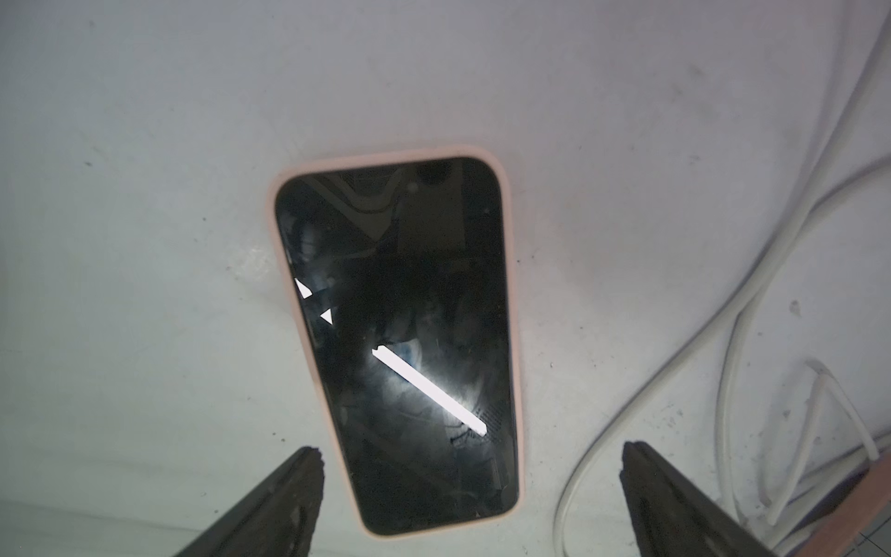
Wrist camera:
- the phone at 400,337 offset from the gripper tips along pointing direction: 33 millimeters
- the phone at 400,337 side relative to gripper (left/right): left
- the phone at 400,337 up/down from approach axis (gripper frame): 17 millimeters up
